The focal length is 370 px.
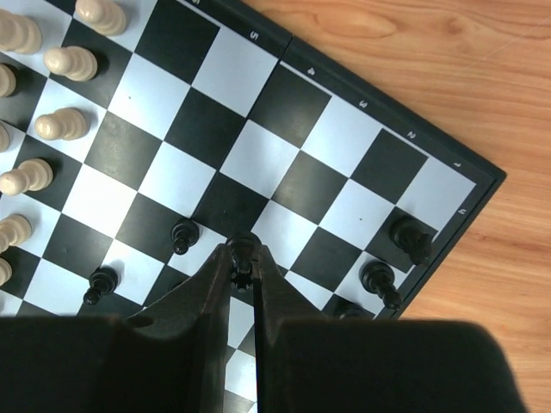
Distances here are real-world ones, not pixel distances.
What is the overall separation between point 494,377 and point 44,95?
211 mm

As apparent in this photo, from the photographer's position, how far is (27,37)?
16.1cm

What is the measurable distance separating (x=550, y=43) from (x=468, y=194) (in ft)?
0.30

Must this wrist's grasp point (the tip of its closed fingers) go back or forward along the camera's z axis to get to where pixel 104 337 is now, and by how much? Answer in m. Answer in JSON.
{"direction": "back", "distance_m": 0.117}

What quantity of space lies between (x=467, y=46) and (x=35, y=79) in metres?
0.23

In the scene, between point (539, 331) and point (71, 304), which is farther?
point (539, 331)

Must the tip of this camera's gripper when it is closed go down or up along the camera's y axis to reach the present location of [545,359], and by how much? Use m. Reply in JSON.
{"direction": "down", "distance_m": 0.091}

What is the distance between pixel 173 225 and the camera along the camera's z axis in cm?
20.1

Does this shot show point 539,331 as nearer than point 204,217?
No

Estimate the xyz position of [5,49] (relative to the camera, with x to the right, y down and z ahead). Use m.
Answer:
(-0.119, -0.069, 0.155)

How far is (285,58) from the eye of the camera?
7.22 inches

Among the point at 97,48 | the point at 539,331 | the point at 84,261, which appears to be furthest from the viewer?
the point at 539,331

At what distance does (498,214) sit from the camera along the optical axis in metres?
0.24

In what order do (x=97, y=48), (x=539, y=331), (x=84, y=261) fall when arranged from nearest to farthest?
(x=97, y=48)
(x=84, y=261)
(x=539, y=331)

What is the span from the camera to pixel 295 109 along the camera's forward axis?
0.627 feet

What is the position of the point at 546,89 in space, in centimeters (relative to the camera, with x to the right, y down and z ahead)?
(15.3, -6.6, 21.4)

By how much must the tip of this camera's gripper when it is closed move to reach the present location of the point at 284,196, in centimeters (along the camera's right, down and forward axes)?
(1.8, -2.4, 5.6)

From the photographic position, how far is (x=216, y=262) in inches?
4.58

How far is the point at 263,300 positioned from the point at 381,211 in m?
0.14

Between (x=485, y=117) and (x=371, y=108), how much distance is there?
0.07 metres

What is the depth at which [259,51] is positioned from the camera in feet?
0.59

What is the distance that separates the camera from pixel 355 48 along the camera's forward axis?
0.655 feet

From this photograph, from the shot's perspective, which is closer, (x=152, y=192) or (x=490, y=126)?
(x=152, y=192)

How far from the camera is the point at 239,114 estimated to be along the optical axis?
19.0 centimetres

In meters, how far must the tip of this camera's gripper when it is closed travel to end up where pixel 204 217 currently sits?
0.06

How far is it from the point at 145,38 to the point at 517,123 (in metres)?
0.21

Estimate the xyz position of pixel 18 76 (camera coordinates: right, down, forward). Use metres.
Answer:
(-0.127, -0.064, 0.175)
